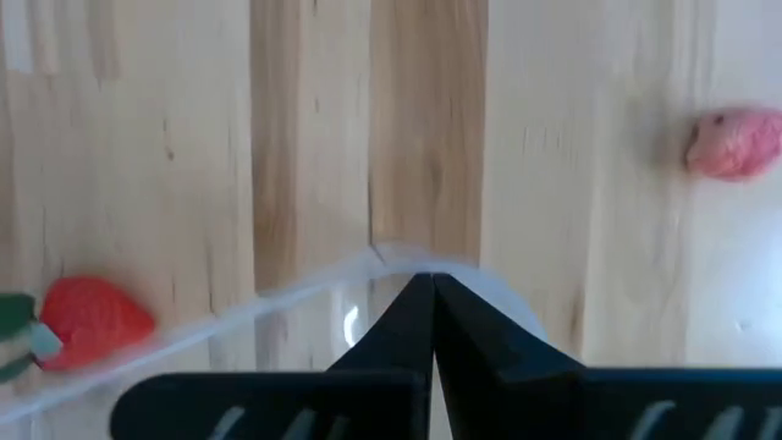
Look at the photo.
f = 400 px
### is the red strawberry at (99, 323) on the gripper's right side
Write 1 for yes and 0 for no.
0

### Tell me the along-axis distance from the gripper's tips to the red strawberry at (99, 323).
0.021 metres

